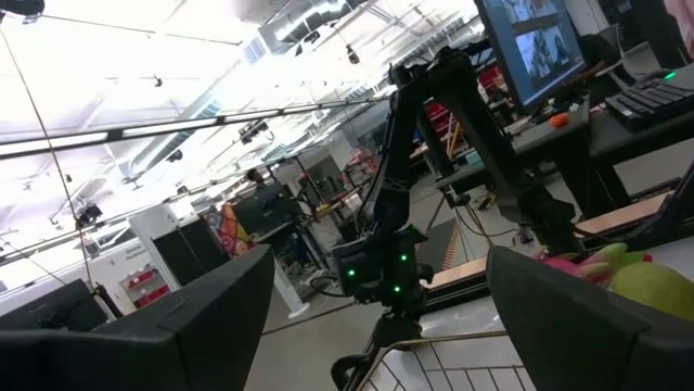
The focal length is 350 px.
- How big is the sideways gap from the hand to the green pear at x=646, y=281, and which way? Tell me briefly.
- Around 304 millimeters to the right.
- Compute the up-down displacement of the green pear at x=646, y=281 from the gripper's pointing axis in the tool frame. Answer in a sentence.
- Moving 153 millimeters down aligns it.
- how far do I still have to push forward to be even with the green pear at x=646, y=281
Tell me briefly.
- 221 millimeters forward.
